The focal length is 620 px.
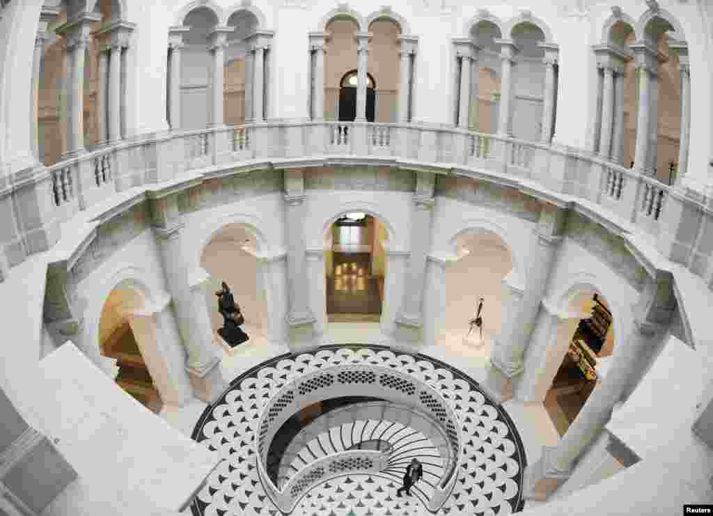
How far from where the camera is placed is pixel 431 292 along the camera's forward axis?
61.8 feet

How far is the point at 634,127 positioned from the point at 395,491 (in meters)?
13.8

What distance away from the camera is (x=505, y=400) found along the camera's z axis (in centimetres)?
1719

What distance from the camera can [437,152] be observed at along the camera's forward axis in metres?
17.2

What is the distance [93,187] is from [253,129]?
5378 millimetres

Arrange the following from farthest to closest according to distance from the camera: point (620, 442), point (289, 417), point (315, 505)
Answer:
point (289, 417)
point (315, 505)
point (620, 442)

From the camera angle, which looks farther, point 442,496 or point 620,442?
point 442,496

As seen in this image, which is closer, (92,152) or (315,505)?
(92,152)

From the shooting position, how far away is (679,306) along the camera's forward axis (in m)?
9.23

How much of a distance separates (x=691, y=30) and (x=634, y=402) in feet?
23.7

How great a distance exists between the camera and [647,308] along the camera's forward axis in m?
11.2

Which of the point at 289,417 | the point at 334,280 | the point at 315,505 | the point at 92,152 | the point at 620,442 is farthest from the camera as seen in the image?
the point at 334,280

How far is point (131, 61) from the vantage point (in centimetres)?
1380

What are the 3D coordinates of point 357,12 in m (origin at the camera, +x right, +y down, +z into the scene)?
(0.03, -6.67, 17.00)

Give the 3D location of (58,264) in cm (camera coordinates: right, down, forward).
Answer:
(-453, 10, 950)

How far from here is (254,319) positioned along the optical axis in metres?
20.9

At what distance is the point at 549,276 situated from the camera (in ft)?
51.6

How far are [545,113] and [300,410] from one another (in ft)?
36.2

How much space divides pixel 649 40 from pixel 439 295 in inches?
351

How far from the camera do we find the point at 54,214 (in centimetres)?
1066

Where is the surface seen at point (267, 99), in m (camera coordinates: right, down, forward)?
(-2.44, -4.31, 17.02)

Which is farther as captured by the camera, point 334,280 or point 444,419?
point 334,280

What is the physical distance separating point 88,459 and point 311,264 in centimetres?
1345
